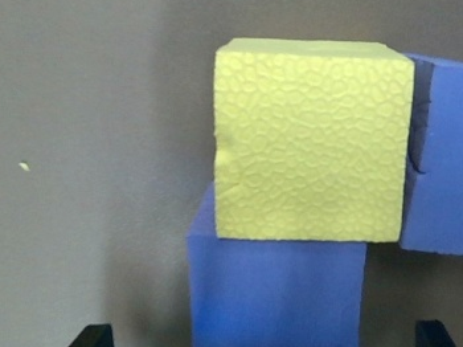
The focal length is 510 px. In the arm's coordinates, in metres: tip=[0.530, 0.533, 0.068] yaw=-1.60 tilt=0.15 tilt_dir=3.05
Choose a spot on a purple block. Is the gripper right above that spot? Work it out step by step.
Purple block: pixel (274, 303)
Where the gripper would land: (267, 310)
Offset right in the image ≈ 0.002 m
Offset up in the image ≈ 0.002 m
Image right, in the arm's axes = (cos(yaw), sin(yaw)) = (cos(-1.60), sin(-1.60)) = (-0.029, -1.000)
Image up, in the arm's axes = (-sin(yaw), cos(yaw)) = (1.000, -0.029)
Move = offset right × image right + offset up × image up = 0.002 × (-0.029, -1.000) + 0.002 × (1.000, -0.029) = (0.002, -0.002) m
Target = tip + move = (0.530, 0.533) + (0.002, -0.002) = (0.532, 0.531) m
Length of the move = √(0.002² + (-0.002)²) = 0.003 m
Lined up (within 0.02 m)? 0.003 < 0.02, so yes
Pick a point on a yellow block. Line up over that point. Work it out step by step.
Yellow block: pixel (312, 115)
Where the gripper would land: (267, 310)
Offset right in the image ≈ 0.015 m
Offset up in the image ≈ 0.067 m
Image right, in the arm's axes = (cos(yaw), sin(yaw)) = (cos(-1.60), sin(-1.60)) = (-0.029, -1.000)
Image up, in the arm's axes = (-sin(yaw), cos(yaw)) = (1.000, -0.029)
Move = offset right × image right + offset up × image up = 0.015 × (-0.029, -1.000) + 0.067 × (1.000, -0.029) = (0.067, -0.017) m
Target = tip + move = (0.530, 0.533) + (0.067, -0.017) = (0.597, 0.516) m
Length of the move = √(0.067² + (-0.017)²) = 0.069 m
Lined up before moving (within 0.02 m)? 0.069 ≥ 0.02, so no
